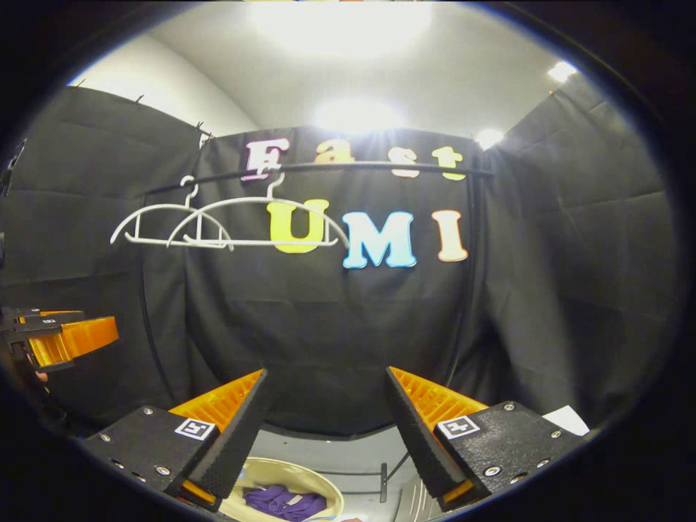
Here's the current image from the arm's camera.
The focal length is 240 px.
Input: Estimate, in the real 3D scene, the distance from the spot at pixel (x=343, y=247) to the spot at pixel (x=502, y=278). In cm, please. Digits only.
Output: 75.8
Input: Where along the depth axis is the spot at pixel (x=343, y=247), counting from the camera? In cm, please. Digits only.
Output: 106.0
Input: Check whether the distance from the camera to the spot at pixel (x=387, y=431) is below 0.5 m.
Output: Nope.
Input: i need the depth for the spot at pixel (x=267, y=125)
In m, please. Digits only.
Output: 2.502
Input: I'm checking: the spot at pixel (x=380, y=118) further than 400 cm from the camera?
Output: Nope.
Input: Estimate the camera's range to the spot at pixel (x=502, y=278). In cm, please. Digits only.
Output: 87.7
